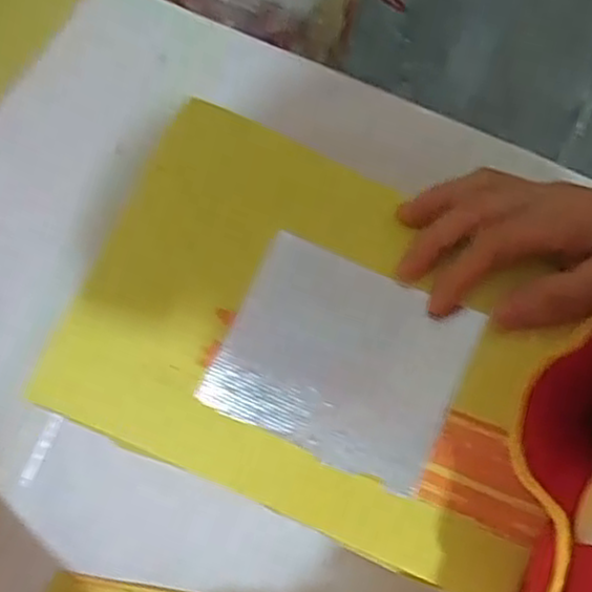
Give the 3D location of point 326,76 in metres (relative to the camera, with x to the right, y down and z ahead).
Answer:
(0.021, -0.145, 0.528)

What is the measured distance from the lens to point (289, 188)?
1.206 ft

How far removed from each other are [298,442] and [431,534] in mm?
70

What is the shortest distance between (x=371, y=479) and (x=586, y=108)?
138.8 centimetres

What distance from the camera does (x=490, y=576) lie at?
312mm

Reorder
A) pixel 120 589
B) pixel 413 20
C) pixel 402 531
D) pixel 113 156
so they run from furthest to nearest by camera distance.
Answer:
pixel 413 20 → pixel 113 156 → pixel 120 589 → pixel 402 531

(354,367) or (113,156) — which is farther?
(113,156)

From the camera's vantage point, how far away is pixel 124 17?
1.781 feet

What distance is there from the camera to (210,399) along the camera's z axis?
1.135ft

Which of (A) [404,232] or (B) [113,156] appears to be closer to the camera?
(A) [404,232]

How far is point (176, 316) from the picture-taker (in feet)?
1.155

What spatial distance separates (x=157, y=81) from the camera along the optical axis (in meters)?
0.538

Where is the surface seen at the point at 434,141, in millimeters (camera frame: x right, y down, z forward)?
(92, -103, 524)

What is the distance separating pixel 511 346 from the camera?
13.25 inches

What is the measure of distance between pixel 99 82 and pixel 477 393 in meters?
0.345

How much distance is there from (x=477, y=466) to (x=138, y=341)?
15.8 centimetres

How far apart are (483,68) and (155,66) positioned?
1.159m

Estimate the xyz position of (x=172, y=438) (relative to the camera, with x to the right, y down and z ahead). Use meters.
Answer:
(-0.054, 0.063, 0.340)

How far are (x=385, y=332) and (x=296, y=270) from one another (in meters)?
0.050

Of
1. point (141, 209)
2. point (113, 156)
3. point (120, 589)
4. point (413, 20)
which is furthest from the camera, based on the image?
point (413, 20)

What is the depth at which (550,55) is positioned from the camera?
1.563 m

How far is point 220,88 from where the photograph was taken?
1.764ft
